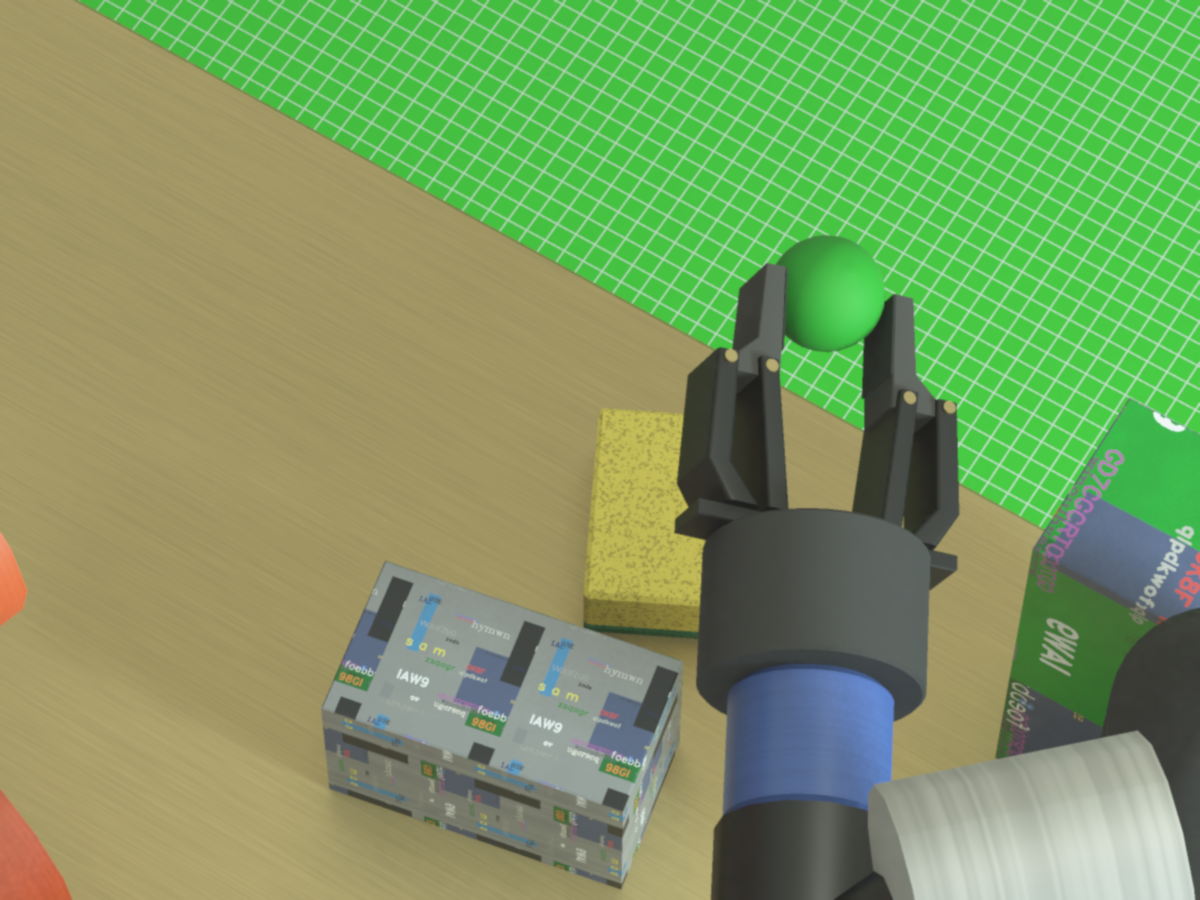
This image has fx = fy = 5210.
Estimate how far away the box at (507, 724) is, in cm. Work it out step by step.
Real span ≈ 14.0 cm
Opposite edges: (339, 667), (664, 779)
Span in the image = √((664 - 339)² + (779 - 667)²) = 344 px
Distance = focal length · real span / span in the image = 5210 · 14.0 / 344 = 212.0 cm
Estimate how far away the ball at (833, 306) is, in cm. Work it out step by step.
Real span ≈ 3.9 cm
Opposite edges: (825, 235), (839, 350)
Span in the image = √((839 - 825)² + (350 - 235)²) = 116 px
Distance = focal length · real span / span in the image = 5210 · 3.9 / 116 = 175.2 cm
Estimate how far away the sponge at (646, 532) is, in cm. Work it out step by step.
Real span ≈ 9.1 cm
Opposite edges: (639, 634), (656, 412)
Span in the image = √((656 - 639)² + (634 - 412)²) = 223 px
Distance = focal length · real span / span in the image = 5210 · 9.1 / 223 = 212.6 cm
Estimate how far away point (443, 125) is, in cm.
294.0
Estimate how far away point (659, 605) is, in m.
2.085
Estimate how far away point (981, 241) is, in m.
2.907
